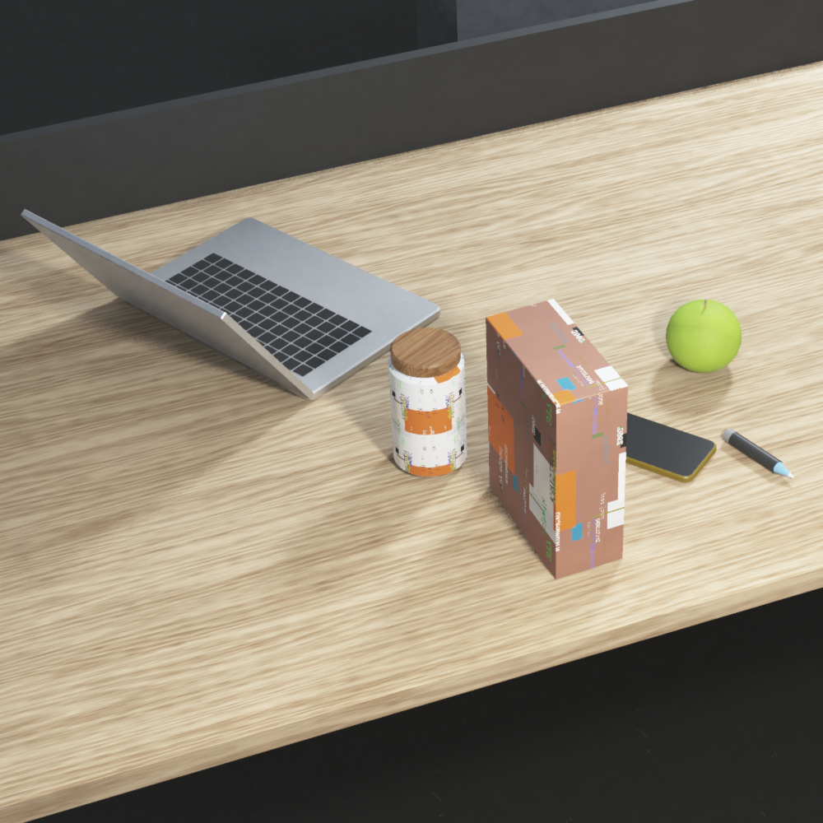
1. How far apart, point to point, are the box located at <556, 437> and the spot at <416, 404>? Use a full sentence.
From the box located at <556, 437> to the spot at <416, 404> it is 0.22 m.
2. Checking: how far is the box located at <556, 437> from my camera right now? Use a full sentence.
In this image, the depth of the box located at <556, 437> is roughly 1.78 m.
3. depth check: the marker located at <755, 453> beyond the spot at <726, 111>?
No.
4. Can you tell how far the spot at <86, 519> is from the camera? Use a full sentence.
From the lens, the spot at <86, 519> is about 1.99 m away.
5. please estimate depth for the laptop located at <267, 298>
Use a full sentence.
The depth of the laptop located at <267, 298> is 2.28 m.
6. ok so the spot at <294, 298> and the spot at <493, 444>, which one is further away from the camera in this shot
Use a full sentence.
Between the spot at <294, 298> and the spot at <493, 444>, the object deeper in the scene is the spot at <294, 298>.
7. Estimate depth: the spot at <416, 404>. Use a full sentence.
The depth of the spot at <416, 404> is 1.96 m.
